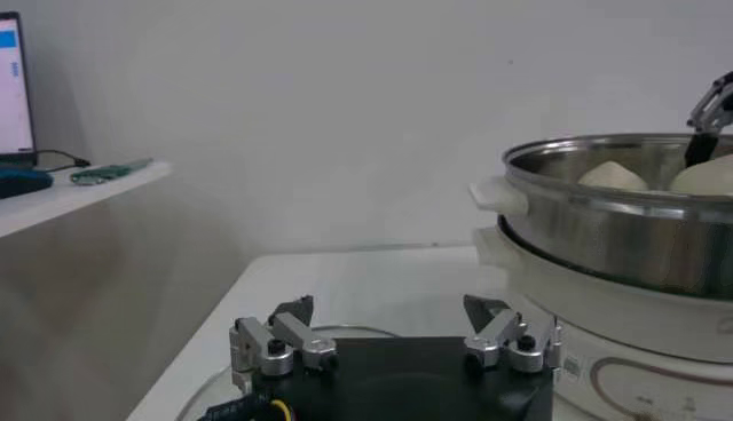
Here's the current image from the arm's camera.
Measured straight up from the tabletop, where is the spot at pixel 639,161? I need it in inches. 7.4in
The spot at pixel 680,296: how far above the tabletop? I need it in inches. 6.1in
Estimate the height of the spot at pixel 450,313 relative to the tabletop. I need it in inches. 0.0in
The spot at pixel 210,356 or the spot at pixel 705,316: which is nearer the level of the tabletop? the spot at pixel 210,356
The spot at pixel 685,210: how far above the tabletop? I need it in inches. 8.5in
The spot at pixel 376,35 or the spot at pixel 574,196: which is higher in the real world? the spot at pixel 376,35
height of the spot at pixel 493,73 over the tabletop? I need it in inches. 12.0in
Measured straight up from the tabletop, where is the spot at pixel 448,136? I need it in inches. 8.1in
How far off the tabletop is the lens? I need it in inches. 12.3in
